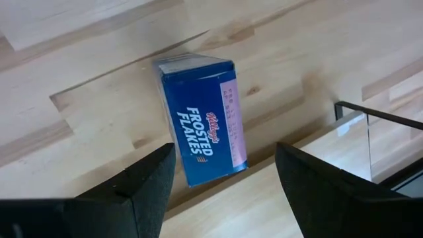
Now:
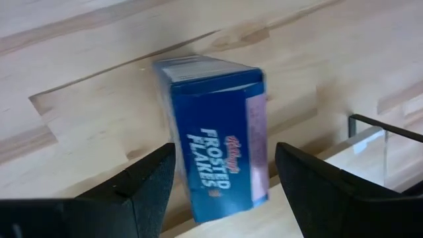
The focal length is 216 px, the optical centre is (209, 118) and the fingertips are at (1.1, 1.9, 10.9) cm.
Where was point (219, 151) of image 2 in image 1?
[202, 125]
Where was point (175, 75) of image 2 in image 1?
[167, 69]
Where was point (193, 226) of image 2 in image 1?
[193, 204]
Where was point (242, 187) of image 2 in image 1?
[223, 154]
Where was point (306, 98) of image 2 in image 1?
[293, 88]
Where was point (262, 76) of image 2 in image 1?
[233, 66]
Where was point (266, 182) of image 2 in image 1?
[243, 151]
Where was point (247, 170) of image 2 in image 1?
[226, 141]
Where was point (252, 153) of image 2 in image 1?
[228, 127]
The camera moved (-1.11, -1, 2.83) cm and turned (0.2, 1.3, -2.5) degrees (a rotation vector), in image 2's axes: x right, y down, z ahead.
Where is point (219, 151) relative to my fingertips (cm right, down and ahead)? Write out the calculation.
Match in image 1: (202, 125)
Lens distortion: small
Without the rotation = (202, 125) rotated by (-0.2, -1.3, 2.5) degrees = (197, 125)
Parallax in y = 125 - 151 = -26 px
Pixels from centre = 125 - 118 = 7 px
Depth = (focal length * move down - pixels from centre * move ahead) / parallax = (216 * (-1) - 7 * 2.83) / (-26) = (-216 - 19.81) / (-26) = -235.81 / (-26) = 9.1 cm
Right of the camera = (x - centre x) * depth / focal length = (219 - 209) * 9.1 / 216 = 0.4 cm
Down from the camera = (y - centre y) * depth / focal length = (151 - 118) * 9.1 / 216 = 1.4 cm
Offset = (right, down, depth) - fingertips = (0.4, 1.4, 9.1) - (1.1, 1.9, 10.9) = (-0.7, -0.5, -1.8) cm
If I closed now, would that point be between the fingertips? maybe
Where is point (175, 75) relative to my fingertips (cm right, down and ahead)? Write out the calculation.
Match in image 1: (167, 69)
Lens distortion: small
Without the rotation = (167, 69) rotated by (-0.2, -1.3, 2.5) degrees = (164, 68)
Parallax in x = 164 - 175 = -11 px
Pixels from centre = 164 - 209 = -45 px
Depth = (focal length * move right - pixels from centre * move ahead) / parallax = (216 * (-1.11) - (-45) * 2.83) / (-11) = (-239.76 - (-127.35)) / (-11) = -112.41 / (-11) = 10.2 cm
Right of the camera = (x - centre x) * depth / focal length = (175 - 209) * 10.2 / 216 = -1.6 cm
Down from the camera = (y - centre y) * depth / focal length = (75 - 118) * 10.2 / 216 = -2.0 cm
Offset = (right, down, depth) - fingertips = (-1.6, -2.0, 10.2) - (1.1, 1.9, 10.9) = (-2.7, -3.9, -0.7) cm
If I closed now, would that point be between the fingertips? no
